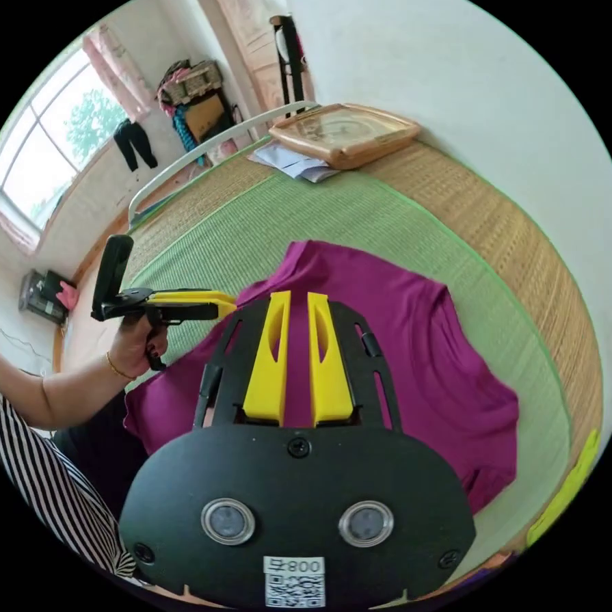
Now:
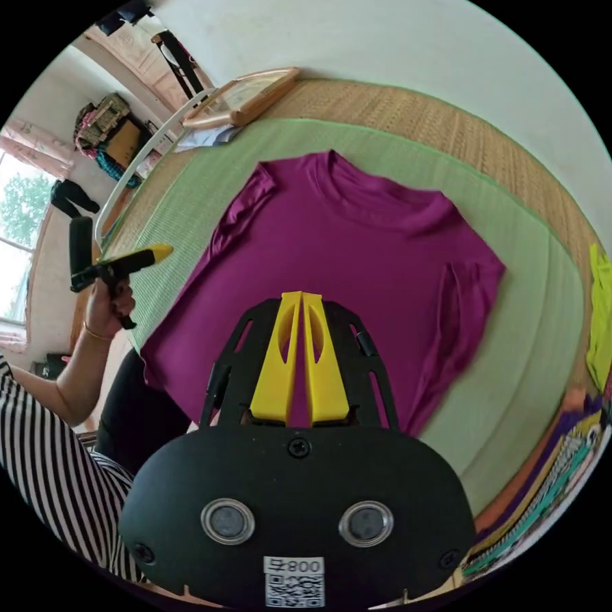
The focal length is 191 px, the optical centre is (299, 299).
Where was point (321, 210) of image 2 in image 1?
[400, 368]
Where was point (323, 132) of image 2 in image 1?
[435, 239]
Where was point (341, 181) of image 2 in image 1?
[437, 336]
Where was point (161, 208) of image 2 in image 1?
[205, 226]
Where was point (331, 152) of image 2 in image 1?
[443, 289]
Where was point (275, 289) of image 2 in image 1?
hidden
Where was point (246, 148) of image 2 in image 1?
[335, 206]
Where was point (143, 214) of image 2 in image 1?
[185, 217]
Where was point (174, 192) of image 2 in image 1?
[228, 214]
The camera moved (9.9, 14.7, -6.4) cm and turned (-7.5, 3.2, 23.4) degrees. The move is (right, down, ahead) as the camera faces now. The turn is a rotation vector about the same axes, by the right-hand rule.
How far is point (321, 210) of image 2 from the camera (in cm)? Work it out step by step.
Same point in image 1: (400, 368)
Lens distortion: too large to triangulate
Depth ≈ 29.0 cm
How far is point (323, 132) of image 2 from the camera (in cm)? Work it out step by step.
Same point in image 1: (435, 239)
Lens distortion: too large to triangulate
Depth ≈ 32.0 cm
